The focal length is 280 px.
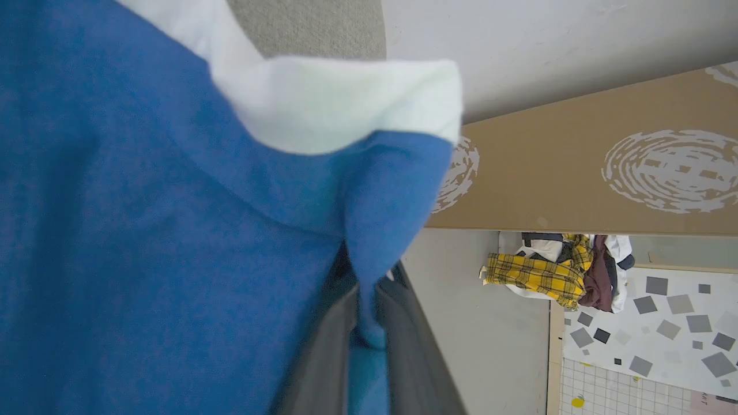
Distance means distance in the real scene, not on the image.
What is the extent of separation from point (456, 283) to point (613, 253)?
0.499 m

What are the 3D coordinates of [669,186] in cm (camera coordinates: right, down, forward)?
(43.8, -3.0, 38.7)

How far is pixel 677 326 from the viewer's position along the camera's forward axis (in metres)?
0.970

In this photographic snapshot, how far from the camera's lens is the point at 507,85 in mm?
567

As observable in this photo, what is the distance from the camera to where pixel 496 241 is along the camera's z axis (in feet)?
3.210

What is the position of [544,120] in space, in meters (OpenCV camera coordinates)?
(0.337, -0.164, 0.527)

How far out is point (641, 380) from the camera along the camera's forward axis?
1018 mm

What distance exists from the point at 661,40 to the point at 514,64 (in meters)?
0.213

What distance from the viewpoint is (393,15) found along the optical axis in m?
0.406

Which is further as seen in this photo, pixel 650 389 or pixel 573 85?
pixel 650 389

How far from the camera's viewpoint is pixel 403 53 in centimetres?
48.7

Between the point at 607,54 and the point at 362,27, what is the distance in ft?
1.539

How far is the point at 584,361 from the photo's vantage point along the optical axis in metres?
1.155

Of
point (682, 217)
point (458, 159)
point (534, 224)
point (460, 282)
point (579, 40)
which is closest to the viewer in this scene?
point (682, 217)

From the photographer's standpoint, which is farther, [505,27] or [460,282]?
[460,282]

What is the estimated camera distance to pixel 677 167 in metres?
0.381

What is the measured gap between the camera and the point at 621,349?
1.071 meters

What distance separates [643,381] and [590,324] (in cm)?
25.2

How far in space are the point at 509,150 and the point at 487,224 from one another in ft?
0.529

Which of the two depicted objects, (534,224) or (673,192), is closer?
(673,192)

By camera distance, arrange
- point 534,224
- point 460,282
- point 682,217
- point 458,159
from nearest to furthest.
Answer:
point 682,217 → point 534,224 → point 458,159 → point 460,282

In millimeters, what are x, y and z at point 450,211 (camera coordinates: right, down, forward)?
(202, 12, 685)

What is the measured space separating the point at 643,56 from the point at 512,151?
0.824ft
